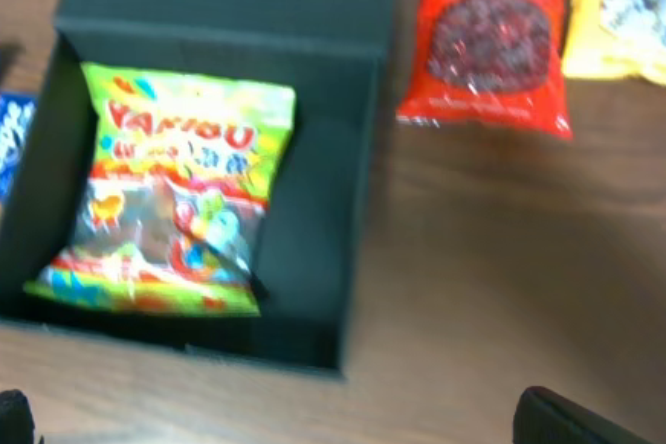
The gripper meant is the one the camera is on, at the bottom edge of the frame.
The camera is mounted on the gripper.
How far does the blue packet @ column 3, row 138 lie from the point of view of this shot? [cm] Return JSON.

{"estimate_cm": 34.7}

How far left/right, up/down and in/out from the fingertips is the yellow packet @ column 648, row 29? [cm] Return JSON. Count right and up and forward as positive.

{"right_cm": 25.8, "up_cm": 6.7, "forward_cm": 29.6}

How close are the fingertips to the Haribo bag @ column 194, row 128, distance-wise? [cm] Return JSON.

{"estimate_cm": 26.3}

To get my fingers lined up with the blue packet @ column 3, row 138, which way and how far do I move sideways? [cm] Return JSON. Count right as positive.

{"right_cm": -18.6}

